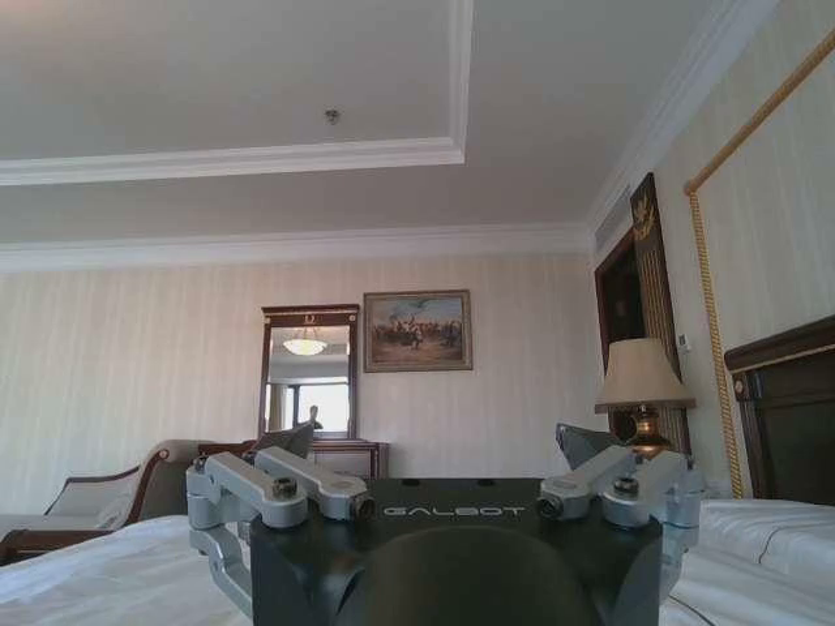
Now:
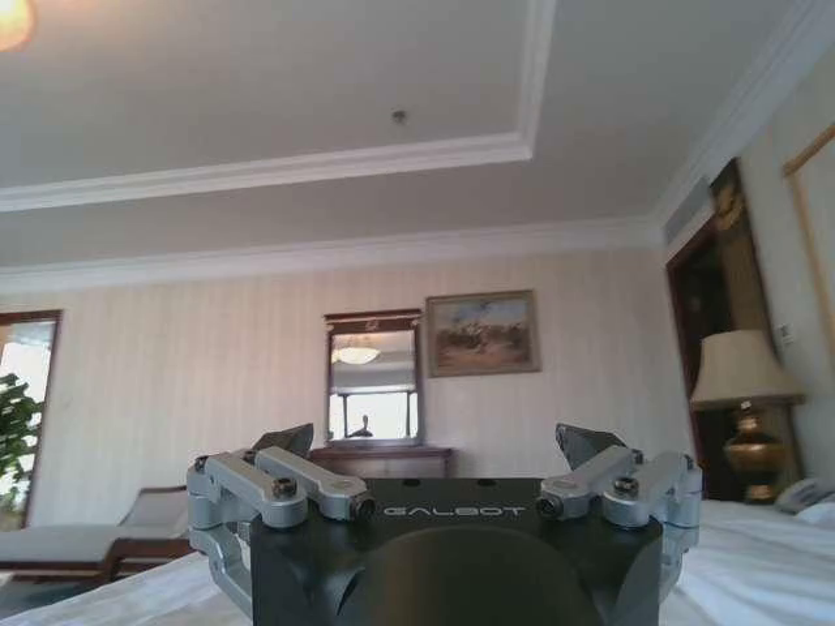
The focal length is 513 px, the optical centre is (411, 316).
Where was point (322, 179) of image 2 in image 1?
[258, 173]
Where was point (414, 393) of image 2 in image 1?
[349, 387]
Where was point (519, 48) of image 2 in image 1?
[445, 57]
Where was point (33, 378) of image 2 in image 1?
out of view
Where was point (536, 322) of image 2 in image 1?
[471, 321]
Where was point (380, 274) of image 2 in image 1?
[320, 269]
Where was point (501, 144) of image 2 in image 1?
[435, 146]
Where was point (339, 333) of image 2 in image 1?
[277, 326]
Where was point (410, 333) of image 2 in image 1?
[347, 328]
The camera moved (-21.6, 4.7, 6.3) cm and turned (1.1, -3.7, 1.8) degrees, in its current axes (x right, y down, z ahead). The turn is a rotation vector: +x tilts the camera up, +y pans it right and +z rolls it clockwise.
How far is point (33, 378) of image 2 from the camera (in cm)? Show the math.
Same point in image 1: out of view, so can't triangulate
Estimated depth ≈ 420.8 cm
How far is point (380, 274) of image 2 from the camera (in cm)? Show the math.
Same point in image 1: (320, 269)
Lens distortion: small
Without the rotation = (320, 269) rotated by (-1.1, 3.7, -1.8) degrees = (353, 282)
Shift in x = 353 − 380 = -27 px
Pixels from centre = 353 − 411 = -58 px
Depth = (focal length × move right − pixels from centre × move ahead) ÷ shift = (513 × (-21.6) − (-58) × 6.3) ÷ (-27) = (-11080.8 − (-365.4)) ÷ (-27) = -10715.4 ÷ (-27) = 396.9 cm
